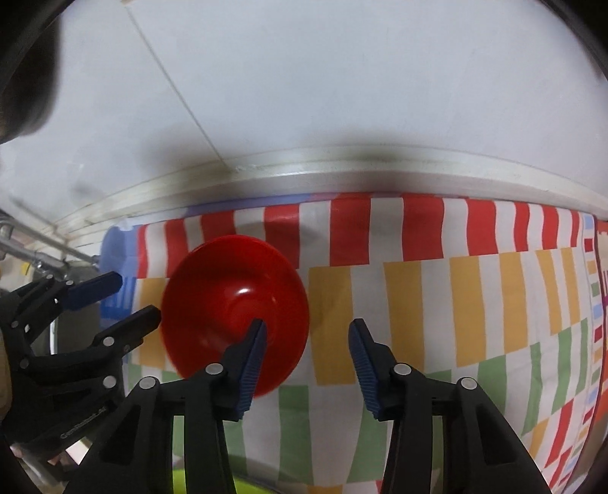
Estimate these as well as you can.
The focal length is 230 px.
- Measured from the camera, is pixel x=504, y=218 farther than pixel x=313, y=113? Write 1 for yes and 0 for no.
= 1
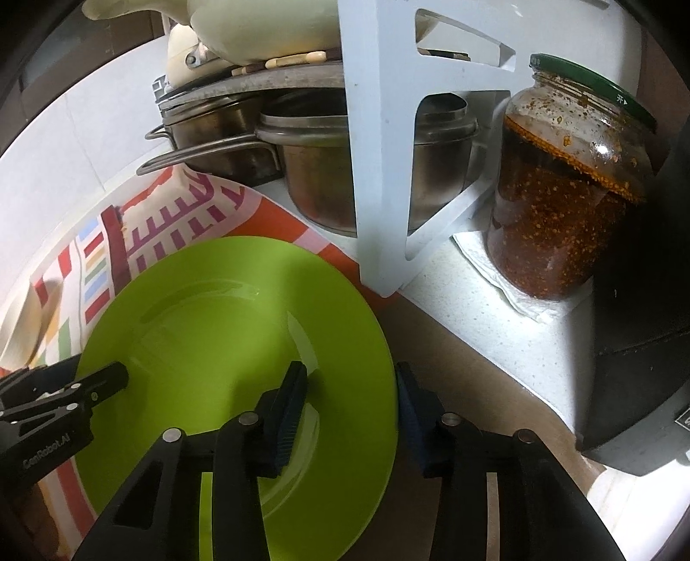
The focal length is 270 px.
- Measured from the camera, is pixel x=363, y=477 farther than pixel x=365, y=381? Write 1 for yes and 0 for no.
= 0
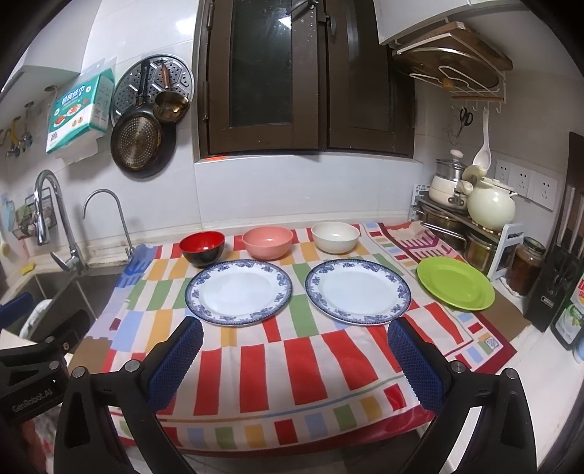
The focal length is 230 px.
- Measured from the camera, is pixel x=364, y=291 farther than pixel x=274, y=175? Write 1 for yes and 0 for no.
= 0
